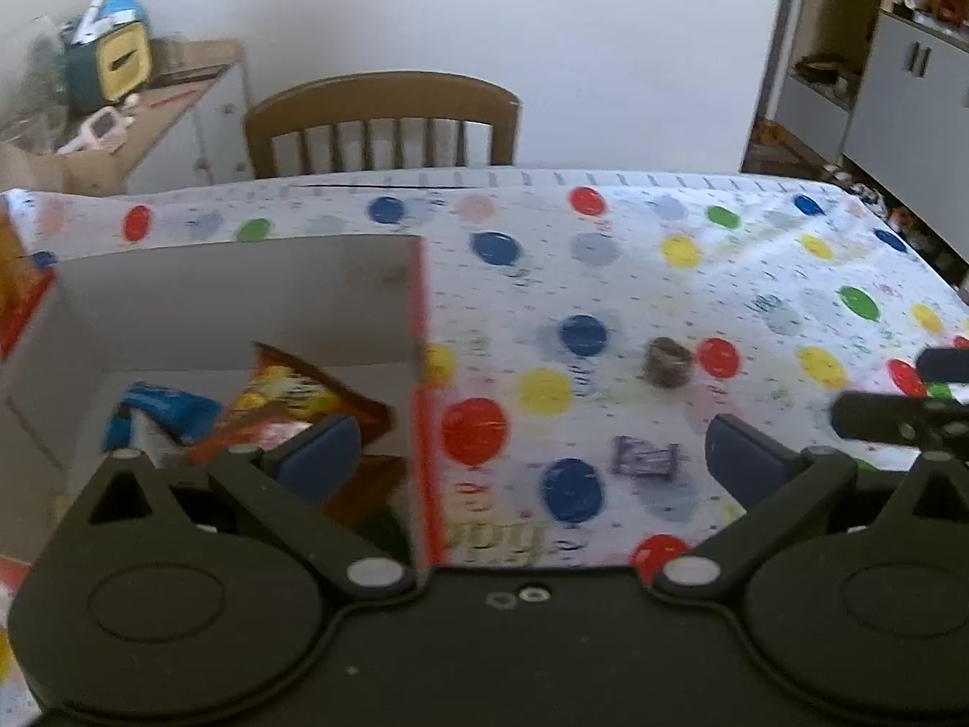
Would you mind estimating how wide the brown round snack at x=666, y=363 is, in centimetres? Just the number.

3.4

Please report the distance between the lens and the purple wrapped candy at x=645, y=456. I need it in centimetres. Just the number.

31.4

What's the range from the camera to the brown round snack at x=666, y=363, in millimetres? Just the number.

353

